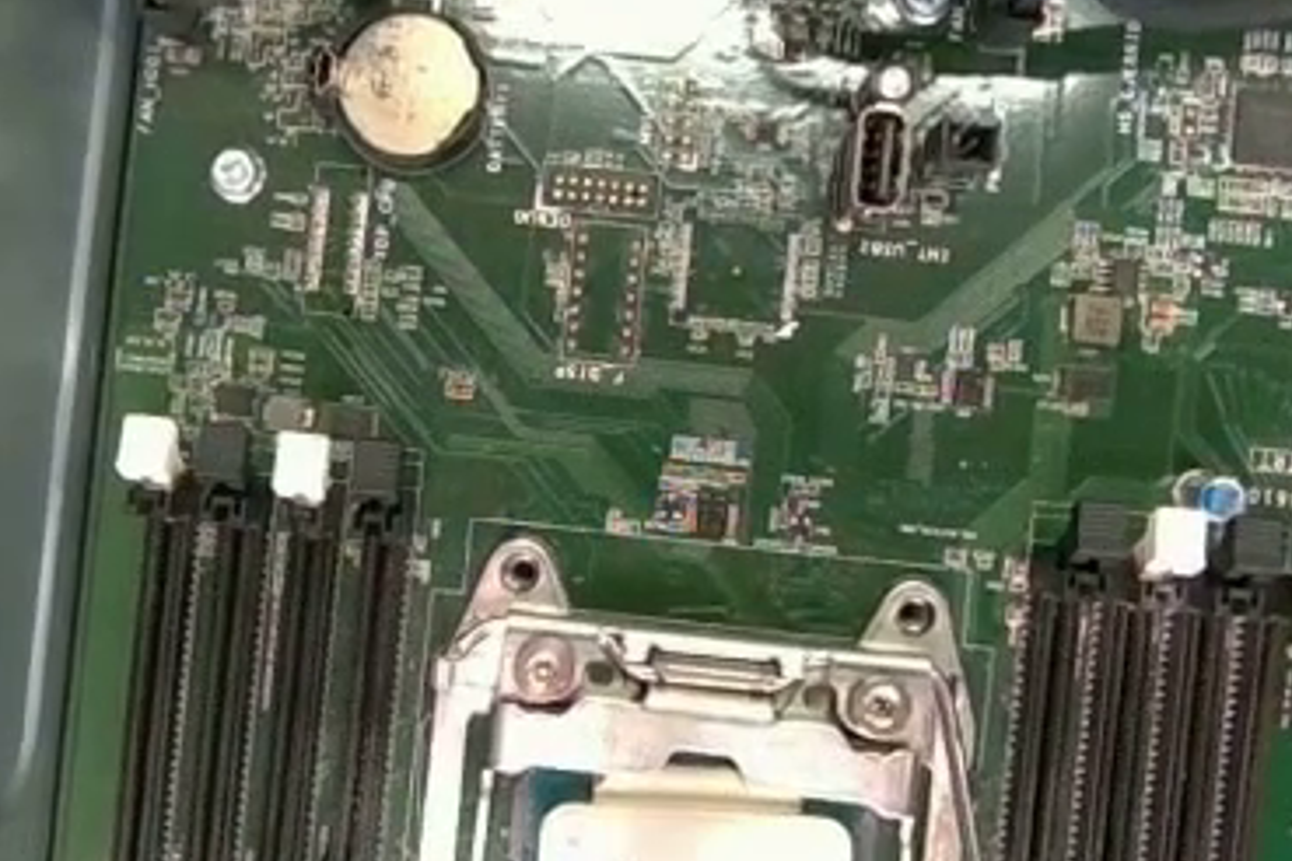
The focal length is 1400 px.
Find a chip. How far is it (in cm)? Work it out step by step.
Pixel: (1272, 120)
Edges: (1269, 171), (1276, 87)
Size in the image = √((1276 − 1269)² + (171 − 87)²) = 84 px
True size ≈ 1.2 cm
Depth = focal length × true size / size in the image = 1400 × 1.2 / 84 = 20.0 cm
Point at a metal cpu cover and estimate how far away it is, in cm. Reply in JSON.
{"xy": [551, 687], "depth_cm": 19.1}
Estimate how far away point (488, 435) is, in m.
0.198
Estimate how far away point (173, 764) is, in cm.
19.6
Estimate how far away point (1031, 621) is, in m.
0.194
